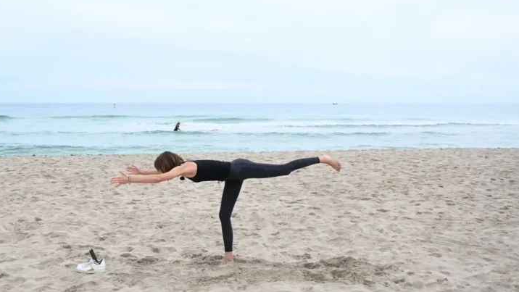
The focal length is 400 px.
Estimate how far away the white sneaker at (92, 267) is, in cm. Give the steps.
Edge pixels: (76, 266), (105, 266)
Physical span parallel to the image plane ≈ 34.3 cm
Span in pixels = 105 - 76 = 29 px
Depth = focal length × physical span / span in pixels = 400 × 34.3 / 29 = 473.1 cm
